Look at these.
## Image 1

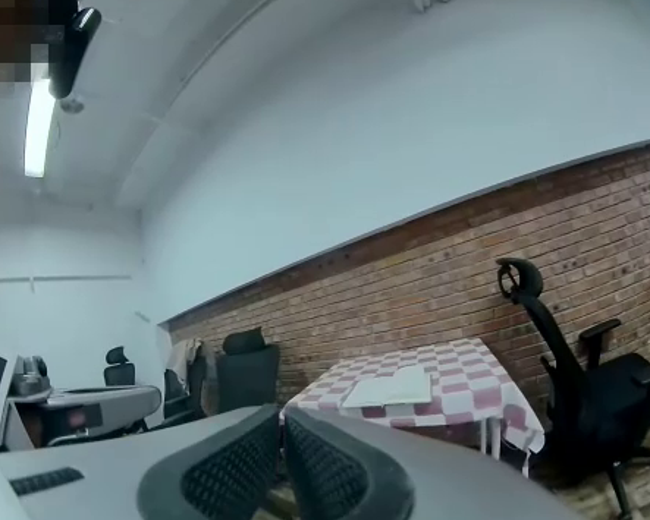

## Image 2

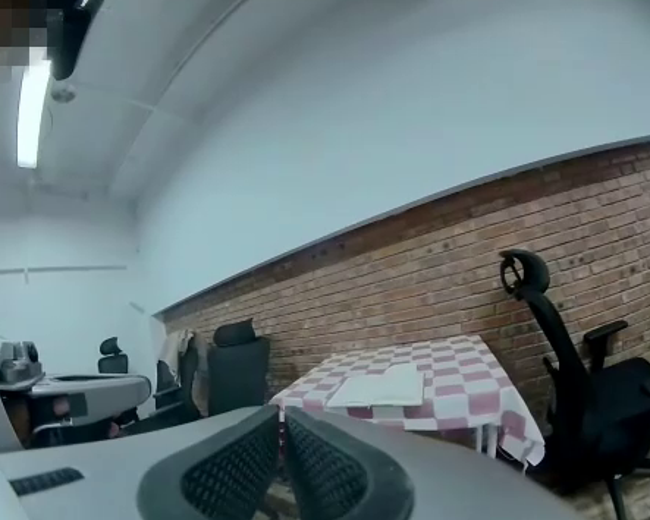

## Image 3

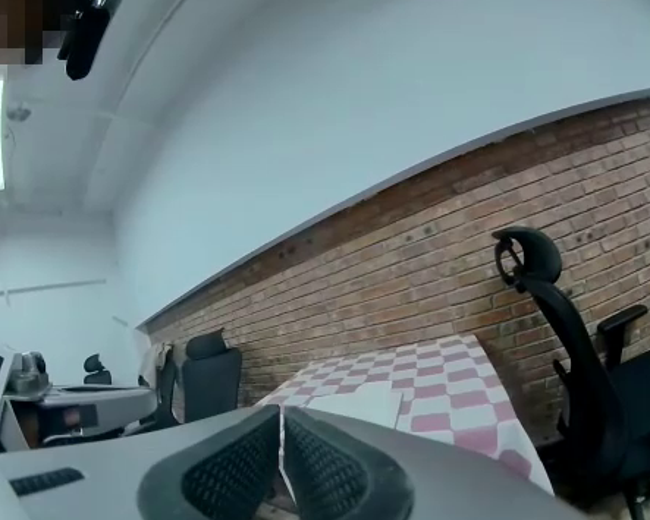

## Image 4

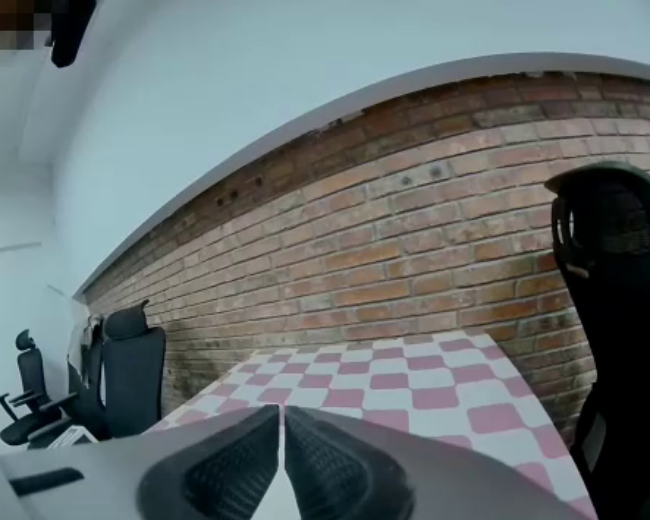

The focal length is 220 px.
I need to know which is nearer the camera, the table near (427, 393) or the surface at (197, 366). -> the table near (427, 393)
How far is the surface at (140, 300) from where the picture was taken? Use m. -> 1.08 metres
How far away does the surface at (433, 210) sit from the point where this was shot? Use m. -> 0.61 metres
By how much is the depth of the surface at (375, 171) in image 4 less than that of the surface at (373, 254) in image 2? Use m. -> 0.60 metres
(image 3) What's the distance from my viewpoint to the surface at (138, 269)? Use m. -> 1.84 metres
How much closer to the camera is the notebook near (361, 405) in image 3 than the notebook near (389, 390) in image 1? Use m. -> 0.16 metres
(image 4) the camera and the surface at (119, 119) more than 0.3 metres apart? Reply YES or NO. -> YES
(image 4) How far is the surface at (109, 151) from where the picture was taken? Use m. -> 0.87 metres
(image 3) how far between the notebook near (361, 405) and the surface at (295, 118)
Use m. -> 1.23 metres
